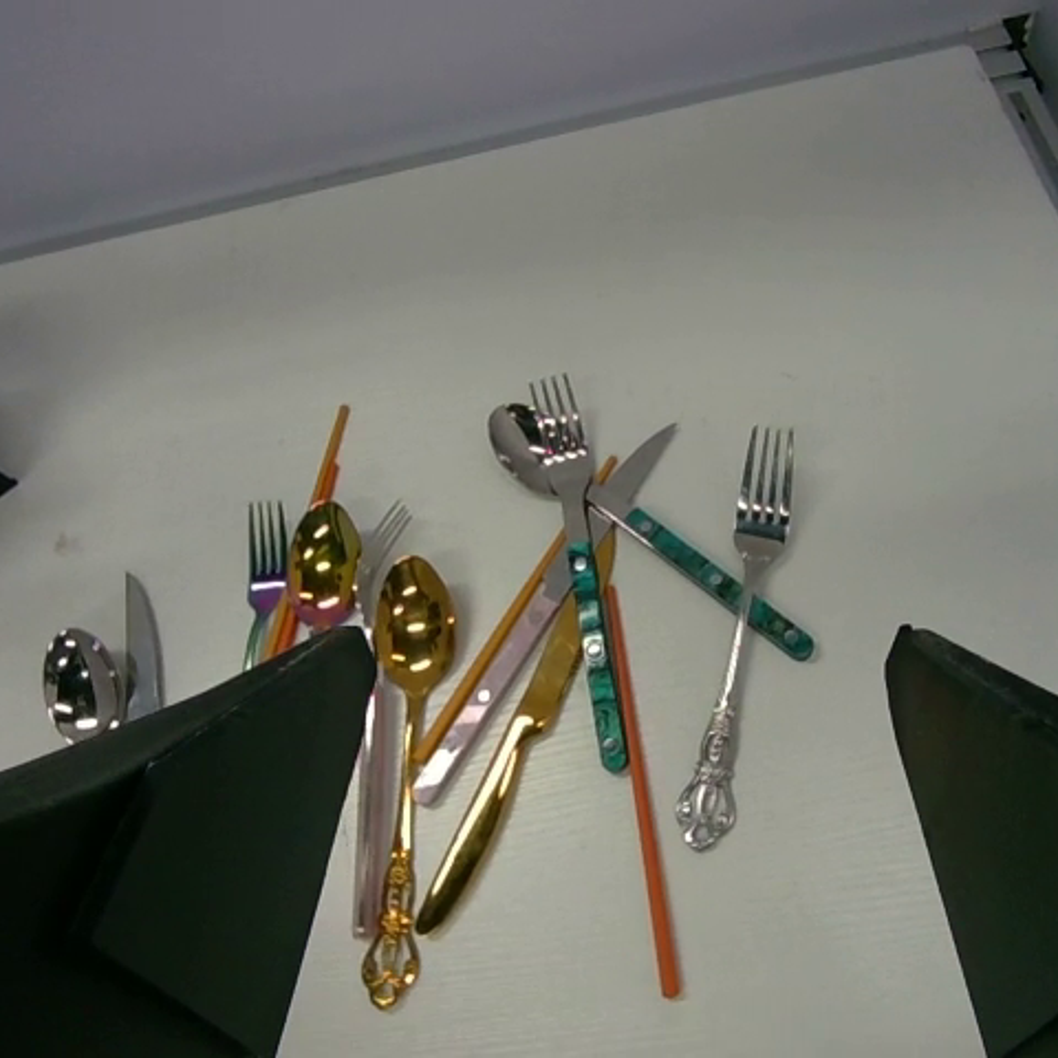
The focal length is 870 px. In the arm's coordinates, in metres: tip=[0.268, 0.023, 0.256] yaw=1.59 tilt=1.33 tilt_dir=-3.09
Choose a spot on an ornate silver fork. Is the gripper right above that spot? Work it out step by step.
Ornate silver fork: at (706, 814)
Going straight down, the gripper lands at: (722, 838)
Offset right in the picture ≈ -0.007 m
Offset up in the picture ≈ 0.010 m
Picture right, in the arm's axes = (cos(yaw), sin(yaw)) = (cos(1.59), sin(1.59)) = (-0.019, 1.000)
Picture up, in the arm's axes = (-sin(yaw), cos(yaw)) = (-1.000, -0.019)
Move = offset right × picture right + offset up × picture up = -0.007 × (-0.019, 1.000) + 0.010 × (-1.000, -0.019) = (-0.010, -0.007) m
Goal = tip + move = (0.268, 0.023) + (-0.010, -0.007) = (0.258, 0.016) m
Distance to move = √((-0.010)² + (-0.007)²) = 0.012 m
Lined up (within 0.02 m)? 0.012 < 0.02, so yes
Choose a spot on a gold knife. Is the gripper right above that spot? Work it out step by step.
Gold knife: at (545, 695)
Going straight down, the gripper lands at: (722, 838)
Offset right in the picture ≈ -0.081 m
Offset up in the picture ≈ 0.067 m
Picture right, in the arm's axes = (cos(yaw), sin(yaw)) = (cos(1.59), sin(1.59)) = (-0.019, 1.000)
Picture up, in the arm's axes = (-sin(yaw), cos(yaw)) = (-1.000, -0.019)
Move = offset right × picture right + offset up × picture up = -0.081 × (-0.019, 1.000) + 0.067 × (-1.000, -0.019) = (-0.065, -0.082) m
Goal = tip + move = (0.268, 0.023) + (-0.065, -0.082) = (0.203, -0.059) m
Distance to move = √((-0.065)² + (-0.082)²) = 0.105 m
Lined up (within 0.02 m)? 0.105 ≥ 0.02, so no
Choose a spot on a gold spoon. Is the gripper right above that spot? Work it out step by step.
Gold spoon: at (413, 607)
Going straight down, the gripper lands at: (722, 838)
Offset right in the picture ≈ -0.144 m
Offset up in the picture ≈ 0.107 m
Picture right, in the arm's axes = (cos(yaw), sin(yaw)) = (cos(1.59), sin(1.59)) = (-0.019, 1.000)
Picture up, in the arm's axes = (-sin(yaw), cos(yaw)) = (-1.000, -0.019)
Move = offset right × picture right + offset up × picture up = -0.144 × (-0.019, 1.000) + 0.107 × (-1.000, -0.019) = (-0.104, -0.146) m
Goal = tip + move = (0.268, 0.023) + (-0.104, -0.146) = (0.164, -0.123) m
Distance to move = √((-0.104)² + (-0.146)²) = 0.179 m
Lined up (within 0.02 m)? 0.179 ≥ 0.02, so no
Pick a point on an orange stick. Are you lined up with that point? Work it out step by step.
Orange stick: at (662, 926)
Going straight down, the gripper lands at: (722, 838)
Offset right in the picture ≈ -0.027 m
Offset up in the picture ≈ -0.035 m
Picture right, in the arm's axes = (cos(yaw), sin(yaw)) = (cos(1.59), sin(1.59)) = (-0.019, 1.000)
Picture up, in the arm's axes = (-sin(yaw), cos(yaw)) = (-1.000, -0.019)
Move = offset right × picture right + offset up × picture up = -0.027 × (-0.019, 1.000) + (-0.035) × (-1.000, -0.019) = (0.036, -0.026) m
Goal = tip + move = (0.268, 0.023) + (0.036, -0.026) = (0.304, -0.003) m
Distance to move = √(0.036² + (-0.026)²) = 0.044 m
Lined up (within 0.02 m)? 0.044 ≥ 0.02, so no
